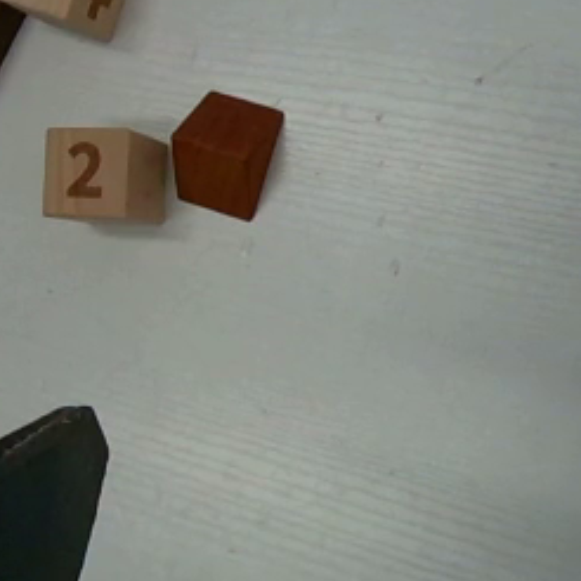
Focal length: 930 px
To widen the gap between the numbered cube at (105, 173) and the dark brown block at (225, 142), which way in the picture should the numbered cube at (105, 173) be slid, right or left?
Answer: left
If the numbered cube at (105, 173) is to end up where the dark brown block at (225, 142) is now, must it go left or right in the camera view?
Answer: right
